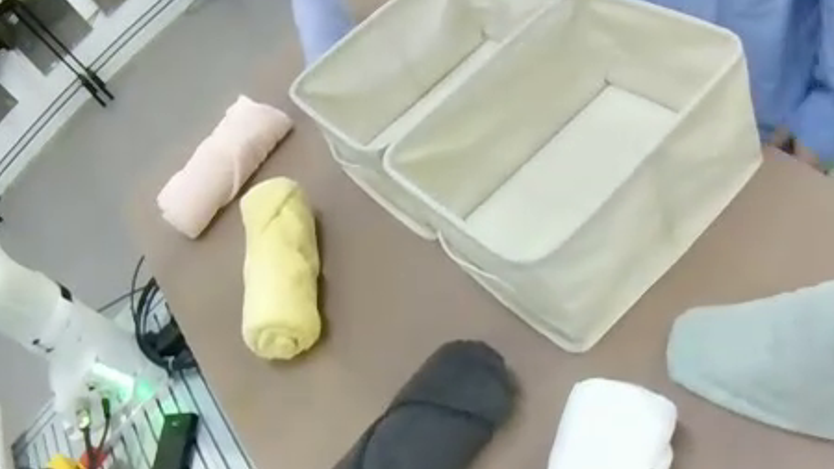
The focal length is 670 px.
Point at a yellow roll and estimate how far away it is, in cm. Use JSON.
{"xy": [282, 323], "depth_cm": 66.5}
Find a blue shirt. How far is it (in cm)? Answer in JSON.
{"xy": [818, 17], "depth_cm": 60.0}
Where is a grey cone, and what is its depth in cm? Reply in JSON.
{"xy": [814, 360], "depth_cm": 37.8}
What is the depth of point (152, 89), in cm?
355.0
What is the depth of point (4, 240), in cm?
352.5
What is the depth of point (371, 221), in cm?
78.3
